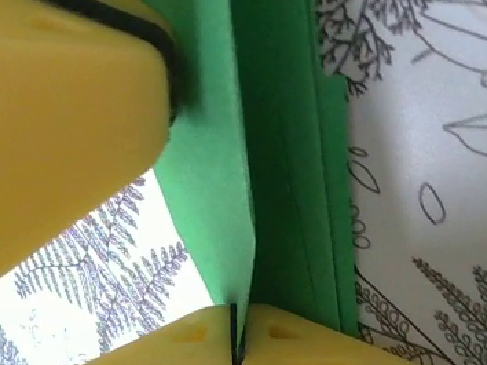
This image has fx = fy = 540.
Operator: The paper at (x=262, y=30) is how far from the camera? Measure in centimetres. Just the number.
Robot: 7.5
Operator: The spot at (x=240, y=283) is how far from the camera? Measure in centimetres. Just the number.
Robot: 8.9
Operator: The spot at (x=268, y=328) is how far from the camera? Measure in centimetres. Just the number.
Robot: 8.3
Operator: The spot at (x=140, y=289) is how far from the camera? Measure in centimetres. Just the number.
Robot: 12.5
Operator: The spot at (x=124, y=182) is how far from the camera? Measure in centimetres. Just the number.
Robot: 6.5
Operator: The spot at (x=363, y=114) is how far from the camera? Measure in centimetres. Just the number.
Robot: 7.5
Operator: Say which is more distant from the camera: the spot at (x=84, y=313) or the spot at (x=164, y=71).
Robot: spot at (x=84, y=313)
